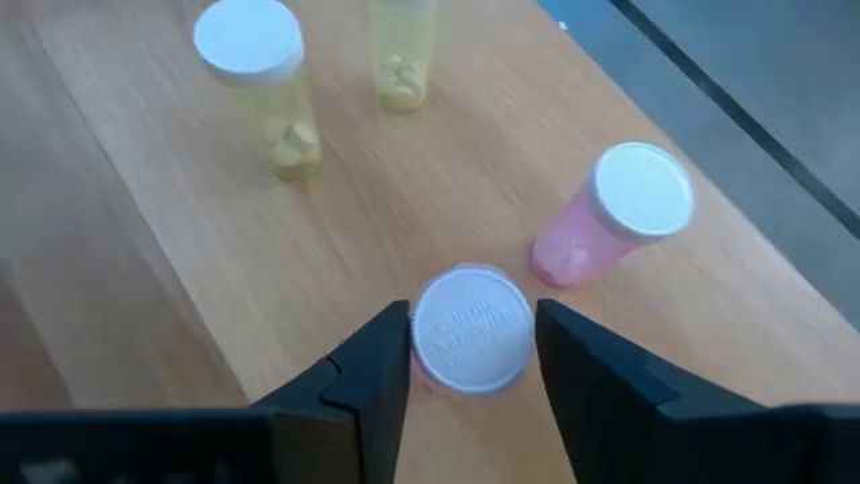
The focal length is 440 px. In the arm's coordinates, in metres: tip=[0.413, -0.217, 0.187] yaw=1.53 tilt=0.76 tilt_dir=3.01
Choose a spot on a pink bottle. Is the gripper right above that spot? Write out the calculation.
Pink bottle: pixel (632, 206)
Going straight down, the gripper lands at: (478, 317)
Gap right in the picture ≈ 0.036 m
Gap up in the picture ≈ 0.023 m
Picture right, in the arm's axes = (cos(yaw), sin(yaw)) = (cos(1.53), sin(1.53)) = (0.041, 0.999)
Picture up, in the arm's axes = (-sin(yaw), cos(yaw)) = (-0.999, 0.041)
Move = gap right · picture right + gap up · picture up = 0.036 · (0.041, 0.999) + 0.023 · (-0.999, 0.041) = (-0.022, 0.037) m
Goal = tip + move = (0.413, -0.217) + (-0.022, 0.037) = (0.391, -0.180) m
Length of the move = √((-0.022)² + 0.037²) = 0.043 m
Lined up (within 0.02 m)? 0.043 ≥ 0.02, so no
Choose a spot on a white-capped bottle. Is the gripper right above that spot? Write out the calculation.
White-capped bottle: pixel (249, 42)
Going straight down, the gripper lands at: (478, 317)
Gap right in the picture ≈ -0.061 m
Gap up in the picture ≈ 0.066 m
Picture right, in the arm's axes = (cos(yaw), sin(yaw)) = (cos(1.53), sin(1.53)) = (0.041, 0.999)
Picture up, in the arm's axes = (-sin(yaw), cos(yaw)) = (-0.999, 0.041)
Move = gap right · picture right + gap up · picture up = -0.061 · (0.041, 0.999) + 0.066 · (-0.999, 0.041) = (-0.068, -0.058) m
Goal = tip + move = (0.413, -0.217) + (-0.068, -0.058) = (0.345, -0.275) m
Length of the move = √((-0.068)² + (-0.058)²) = 0.089 m
Lined up (within 0.02 m)? 0.089 ≥ 0.02, so no
